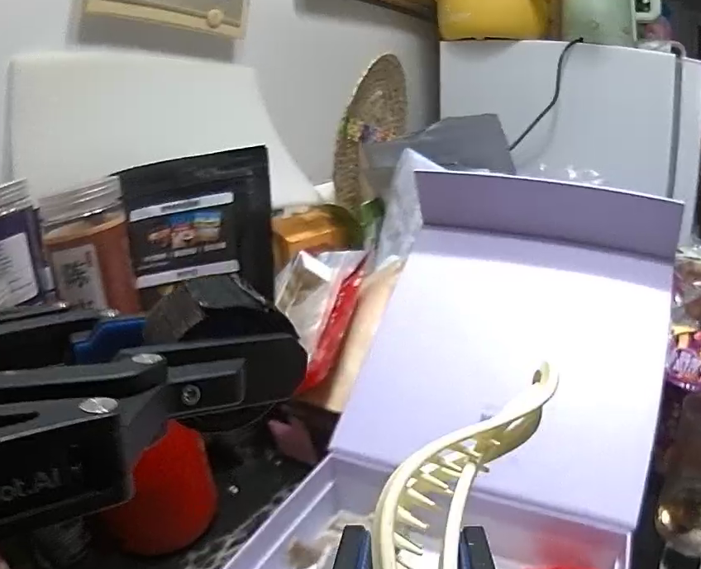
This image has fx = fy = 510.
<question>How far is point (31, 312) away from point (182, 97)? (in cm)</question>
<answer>49.0 cm</answer>
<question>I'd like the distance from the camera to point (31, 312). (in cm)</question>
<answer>14.3 cm</answer>
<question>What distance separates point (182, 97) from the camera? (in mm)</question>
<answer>561 mm</answer>
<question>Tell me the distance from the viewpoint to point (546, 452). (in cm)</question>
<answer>29.9 cm</answer>
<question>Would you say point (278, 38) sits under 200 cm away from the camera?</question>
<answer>yes</answer>
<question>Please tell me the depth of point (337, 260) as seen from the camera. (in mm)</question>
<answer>579 mm</answer>
